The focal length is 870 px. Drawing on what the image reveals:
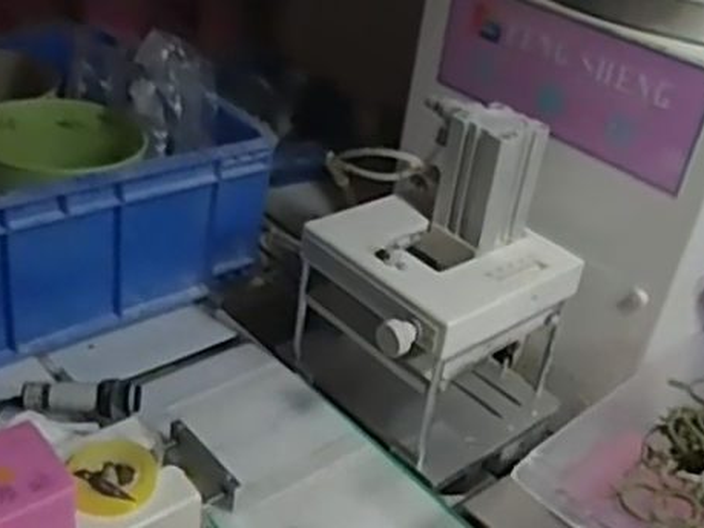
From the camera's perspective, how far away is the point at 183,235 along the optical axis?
0.618m

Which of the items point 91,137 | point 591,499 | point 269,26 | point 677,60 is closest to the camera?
point 591,499

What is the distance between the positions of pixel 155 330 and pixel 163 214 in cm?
9.9

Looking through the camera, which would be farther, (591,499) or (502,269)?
(502,269)

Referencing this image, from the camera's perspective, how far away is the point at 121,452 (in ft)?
1.488

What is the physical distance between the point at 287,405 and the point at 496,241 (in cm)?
16.8

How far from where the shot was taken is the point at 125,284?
1.986ft

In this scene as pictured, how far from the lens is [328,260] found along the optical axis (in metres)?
0.532

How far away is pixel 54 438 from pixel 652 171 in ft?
1.242

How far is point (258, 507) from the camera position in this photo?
1.579ft

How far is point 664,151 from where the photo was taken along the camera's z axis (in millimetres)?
514

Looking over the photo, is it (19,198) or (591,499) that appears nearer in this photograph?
(591,499)

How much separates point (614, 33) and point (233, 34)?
2.369 feet

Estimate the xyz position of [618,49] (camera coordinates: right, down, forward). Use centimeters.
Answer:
(15.8, -12.6, 51.9)

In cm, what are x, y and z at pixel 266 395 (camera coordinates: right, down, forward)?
(-5.6, 8.5, 56.7)

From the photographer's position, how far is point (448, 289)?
50.2 centimetres

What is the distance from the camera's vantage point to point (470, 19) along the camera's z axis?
59.1 cm

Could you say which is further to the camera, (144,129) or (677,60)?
(144,129)

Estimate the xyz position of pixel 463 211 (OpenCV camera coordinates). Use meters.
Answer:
(0.069, -0.033, 0.540)

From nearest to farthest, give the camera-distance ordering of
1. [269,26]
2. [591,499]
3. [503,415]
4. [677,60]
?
[591,499]
[677,60]
[503,415]
[269,26]

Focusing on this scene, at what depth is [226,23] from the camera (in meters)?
1.152

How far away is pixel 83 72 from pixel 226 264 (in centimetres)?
17.3
